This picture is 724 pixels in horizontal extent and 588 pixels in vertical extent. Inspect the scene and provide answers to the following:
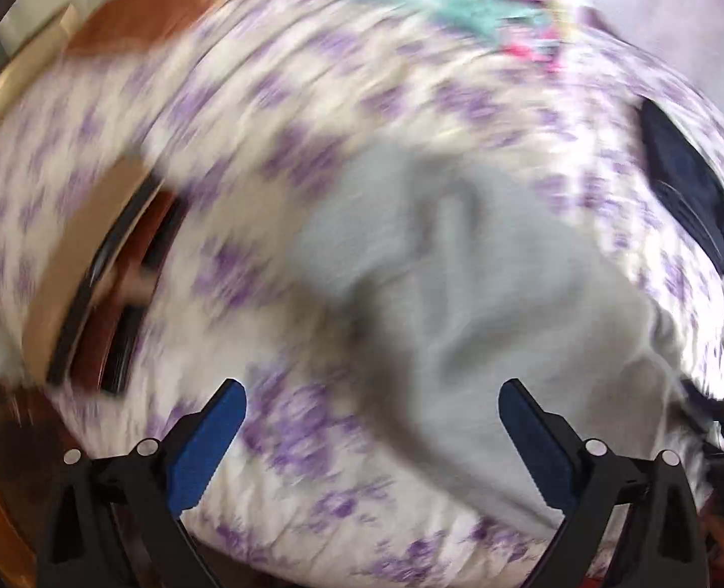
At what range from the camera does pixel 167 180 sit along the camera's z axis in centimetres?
18.3

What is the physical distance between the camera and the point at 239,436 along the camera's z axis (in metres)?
0.138

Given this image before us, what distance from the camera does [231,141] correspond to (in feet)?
0.624

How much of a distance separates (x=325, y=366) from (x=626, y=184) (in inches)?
13.61

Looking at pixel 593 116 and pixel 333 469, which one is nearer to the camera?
pixel 333 469

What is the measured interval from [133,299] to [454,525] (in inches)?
8.63

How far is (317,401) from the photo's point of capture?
0.483 ft

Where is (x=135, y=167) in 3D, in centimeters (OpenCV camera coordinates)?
(-14.1, -7.9, 14.2)

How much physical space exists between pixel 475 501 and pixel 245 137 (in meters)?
0.275

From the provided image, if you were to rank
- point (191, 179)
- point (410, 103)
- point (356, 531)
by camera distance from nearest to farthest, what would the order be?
point (356, 531) < point (191, 179) < point (410, 103)

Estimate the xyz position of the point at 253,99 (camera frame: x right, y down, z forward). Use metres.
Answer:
(-0.088, -0.156, 0.201)

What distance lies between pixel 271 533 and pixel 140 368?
11.8 cm

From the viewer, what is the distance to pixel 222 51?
217mm

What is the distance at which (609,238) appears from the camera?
198 millimetres

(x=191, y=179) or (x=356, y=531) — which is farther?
(x=191, y=179)

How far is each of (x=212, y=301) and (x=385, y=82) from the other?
219 millimetres

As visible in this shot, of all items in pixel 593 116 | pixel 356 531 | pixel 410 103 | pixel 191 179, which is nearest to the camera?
pixel 356 531

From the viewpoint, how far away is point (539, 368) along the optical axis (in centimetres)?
13.7

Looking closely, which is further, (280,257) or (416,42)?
(416,42)

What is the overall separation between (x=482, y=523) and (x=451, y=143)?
0.253 m

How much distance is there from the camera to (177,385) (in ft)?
0.465

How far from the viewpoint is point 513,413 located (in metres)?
0.090

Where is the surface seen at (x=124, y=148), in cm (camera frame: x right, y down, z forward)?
(-20.6, -12.6, 18.6)
